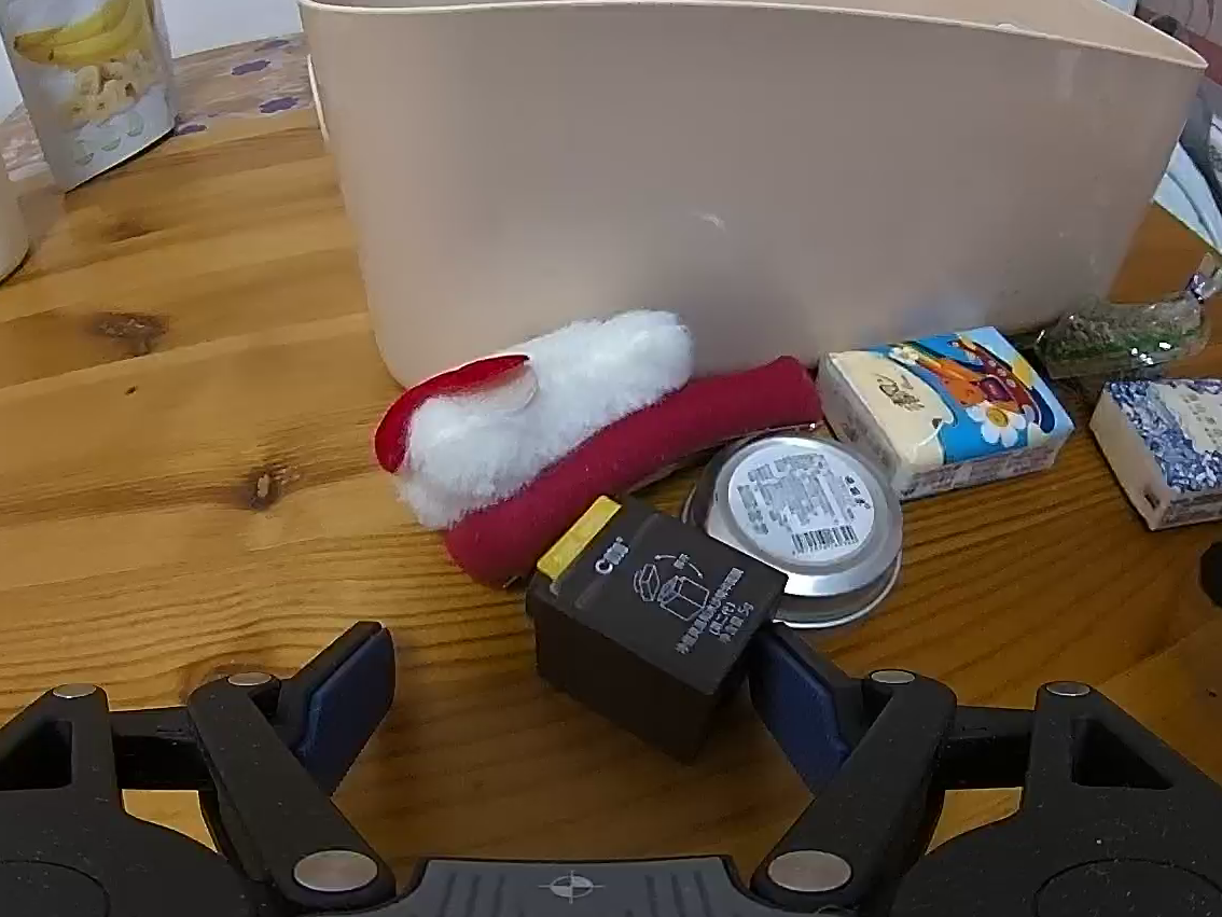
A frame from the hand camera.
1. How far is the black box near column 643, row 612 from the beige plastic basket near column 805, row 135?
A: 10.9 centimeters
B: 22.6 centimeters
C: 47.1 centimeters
A
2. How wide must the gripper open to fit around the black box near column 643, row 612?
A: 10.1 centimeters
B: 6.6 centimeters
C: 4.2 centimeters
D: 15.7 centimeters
C
